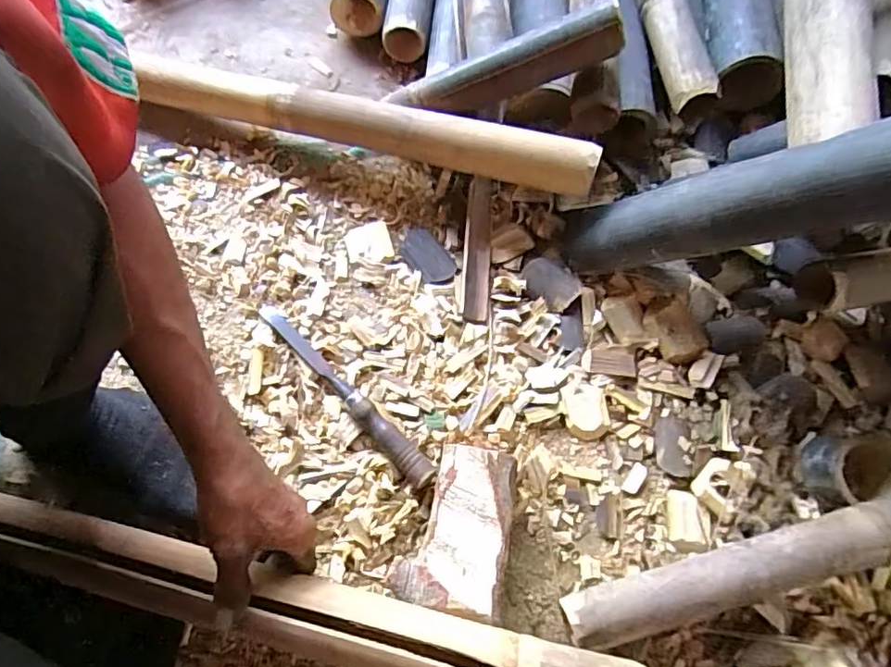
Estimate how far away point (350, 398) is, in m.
0.546
